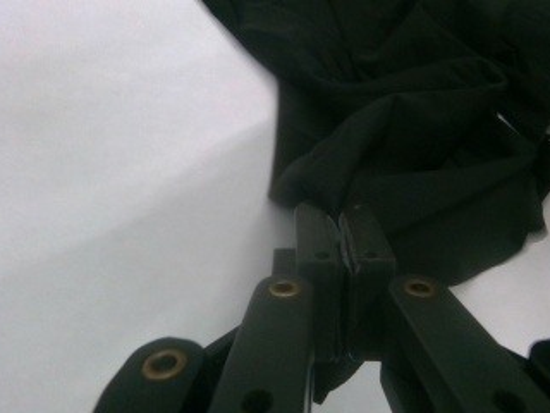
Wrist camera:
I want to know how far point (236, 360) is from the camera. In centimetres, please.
Roughly 5.5 cm from the viewpoint.
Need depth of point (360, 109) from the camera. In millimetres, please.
Around 157 mm.
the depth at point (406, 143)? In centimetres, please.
It's about 15.5 cm away.
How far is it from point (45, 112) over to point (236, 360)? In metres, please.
Somewhere around 0.121 m.
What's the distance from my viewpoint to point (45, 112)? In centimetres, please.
Looks like 13.3 cm.
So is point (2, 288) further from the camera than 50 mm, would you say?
yes
